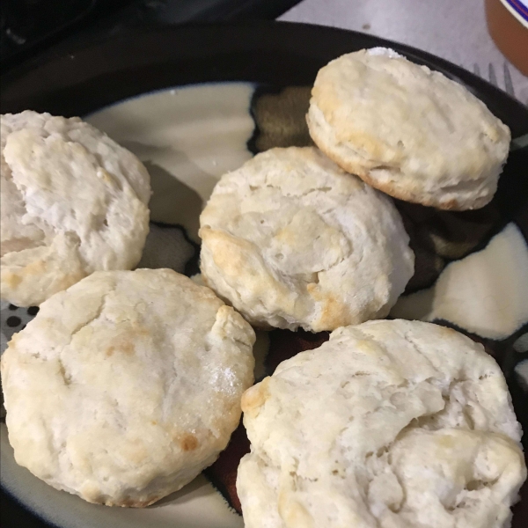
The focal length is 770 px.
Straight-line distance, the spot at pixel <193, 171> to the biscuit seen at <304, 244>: 6.1 cm.
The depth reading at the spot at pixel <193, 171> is 27.5 cm.
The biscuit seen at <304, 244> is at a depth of 23.6 cm.
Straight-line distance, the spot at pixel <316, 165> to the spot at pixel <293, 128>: 3.2 cm.
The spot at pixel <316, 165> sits 25.1 cm from the camera.
